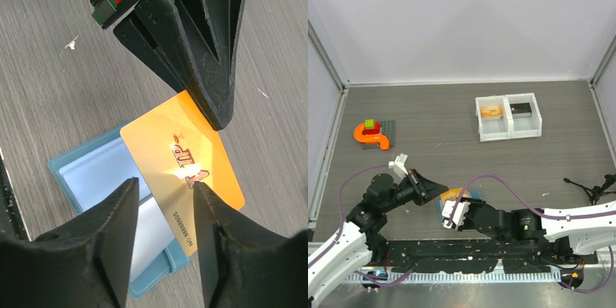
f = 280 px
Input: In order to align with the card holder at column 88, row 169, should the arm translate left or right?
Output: left
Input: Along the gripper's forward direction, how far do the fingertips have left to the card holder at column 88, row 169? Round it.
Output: about 0.08m
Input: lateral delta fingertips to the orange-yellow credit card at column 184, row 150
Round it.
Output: right: 0.01m
